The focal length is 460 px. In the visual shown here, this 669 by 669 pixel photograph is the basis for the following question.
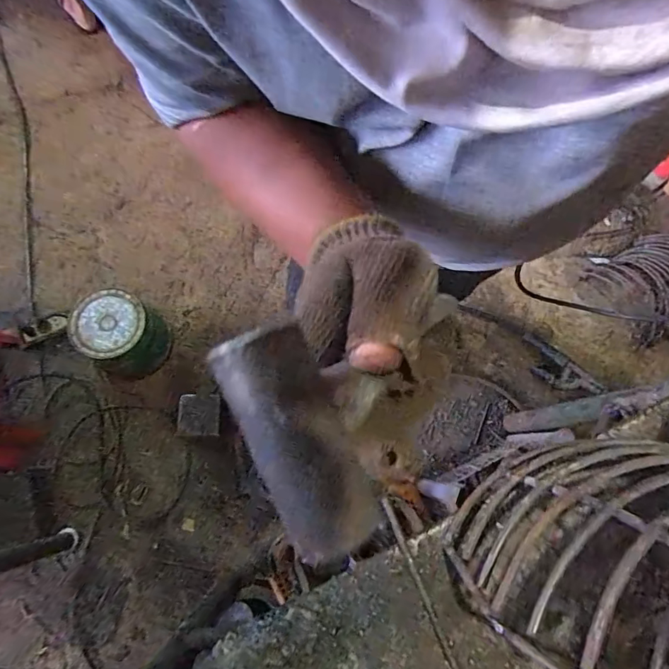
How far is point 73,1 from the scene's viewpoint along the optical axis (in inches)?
56.72

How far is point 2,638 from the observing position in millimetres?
965

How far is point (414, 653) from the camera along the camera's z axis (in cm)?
28.1

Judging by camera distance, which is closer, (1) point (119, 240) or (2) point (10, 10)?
(1) point (119, 240)

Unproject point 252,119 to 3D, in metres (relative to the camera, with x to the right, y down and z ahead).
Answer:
(-0.054, -0.141, 0.302)

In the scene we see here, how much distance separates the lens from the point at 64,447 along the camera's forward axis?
42.28 inches

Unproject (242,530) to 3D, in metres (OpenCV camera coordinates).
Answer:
(-0.221, 0.471, 1.106)

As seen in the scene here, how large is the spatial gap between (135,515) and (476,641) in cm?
101.5

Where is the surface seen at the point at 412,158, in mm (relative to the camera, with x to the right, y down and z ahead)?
(52, -116, 303)

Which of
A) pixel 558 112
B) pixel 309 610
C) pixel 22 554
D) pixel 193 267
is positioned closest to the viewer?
pixel 558 112

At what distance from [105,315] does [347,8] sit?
101.0 cm

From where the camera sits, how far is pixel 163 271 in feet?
4.181

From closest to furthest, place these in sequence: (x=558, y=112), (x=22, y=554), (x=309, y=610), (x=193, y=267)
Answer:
(x=558, y=112) < (x=309, y=610) < (x=22, y=554) < (x=193, y=267)

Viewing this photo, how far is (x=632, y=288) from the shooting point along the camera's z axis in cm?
126.0

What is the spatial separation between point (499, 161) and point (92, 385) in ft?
3.692

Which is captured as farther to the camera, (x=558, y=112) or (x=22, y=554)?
(x=22, y=554)

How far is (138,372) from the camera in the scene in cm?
115.2

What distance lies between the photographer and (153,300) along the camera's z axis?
122.9 centimetres

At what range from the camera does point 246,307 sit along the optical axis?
4.131 feet

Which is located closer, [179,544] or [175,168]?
[179,544]

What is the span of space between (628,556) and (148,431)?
112.5 centimetres

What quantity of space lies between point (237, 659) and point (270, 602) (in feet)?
2.711

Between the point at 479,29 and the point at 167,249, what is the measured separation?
1238 mm
